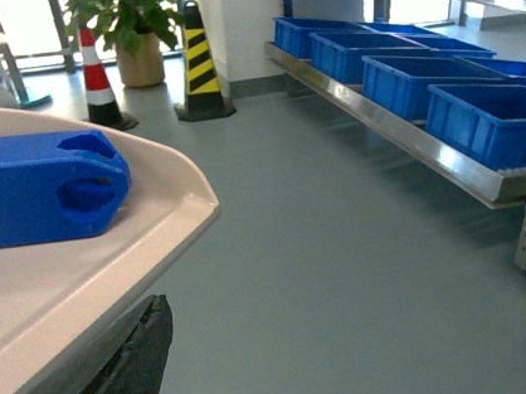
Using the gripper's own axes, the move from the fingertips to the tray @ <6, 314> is 15 cm to the left, 9 cm down and 9 cm forward.
